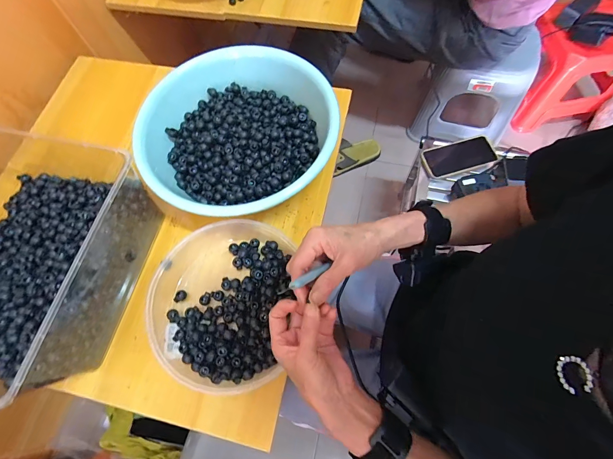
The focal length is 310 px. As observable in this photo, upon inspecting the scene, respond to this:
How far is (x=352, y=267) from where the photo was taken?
12.36 inches

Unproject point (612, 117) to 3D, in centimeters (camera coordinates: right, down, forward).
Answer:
(92.4, -33.8, 95.0)

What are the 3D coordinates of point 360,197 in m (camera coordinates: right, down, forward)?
(0.184, -0.107, 1.066)

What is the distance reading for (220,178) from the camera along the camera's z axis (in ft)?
1.630

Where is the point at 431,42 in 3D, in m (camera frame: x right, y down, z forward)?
(0.300, -0.449, 0.755)

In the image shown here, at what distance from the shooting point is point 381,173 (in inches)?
42.40

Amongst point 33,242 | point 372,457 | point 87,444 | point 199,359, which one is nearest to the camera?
point 372,457

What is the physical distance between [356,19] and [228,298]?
0.627m

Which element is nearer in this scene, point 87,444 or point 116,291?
point 116,291

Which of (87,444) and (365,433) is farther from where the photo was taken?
(87,444)

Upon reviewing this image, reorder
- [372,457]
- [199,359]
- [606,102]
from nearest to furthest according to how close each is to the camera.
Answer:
[372,457] < [199,359] < [606,102]

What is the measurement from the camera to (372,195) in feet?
3.503

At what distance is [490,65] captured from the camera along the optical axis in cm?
82.6

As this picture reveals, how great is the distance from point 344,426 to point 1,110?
0.798 metres

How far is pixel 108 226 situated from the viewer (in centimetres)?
43.1

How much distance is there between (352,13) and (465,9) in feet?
0.843

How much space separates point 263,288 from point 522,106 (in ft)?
3.715

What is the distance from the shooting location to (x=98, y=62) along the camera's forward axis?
2.129 feet

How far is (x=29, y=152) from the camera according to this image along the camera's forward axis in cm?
52.9

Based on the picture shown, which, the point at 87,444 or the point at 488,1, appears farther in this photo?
the point at 87,444

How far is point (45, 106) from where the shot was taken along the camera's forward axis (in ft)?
2.096

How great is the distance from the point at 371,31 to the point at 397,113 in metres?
0.605

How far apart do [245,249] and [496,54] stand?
77.3cm
